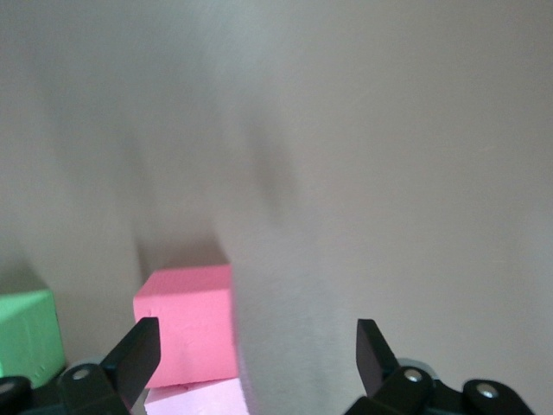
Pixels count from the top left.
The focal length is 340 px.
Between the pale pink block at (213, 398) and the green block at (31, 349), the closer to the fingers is the pale pink block.
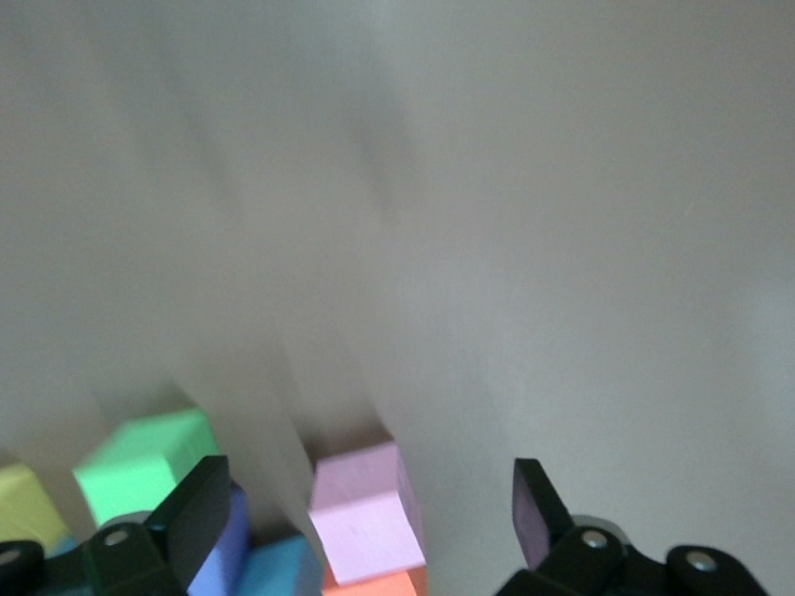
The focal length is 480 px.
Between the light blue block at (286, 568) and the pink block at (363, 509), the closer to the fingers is the pink block.
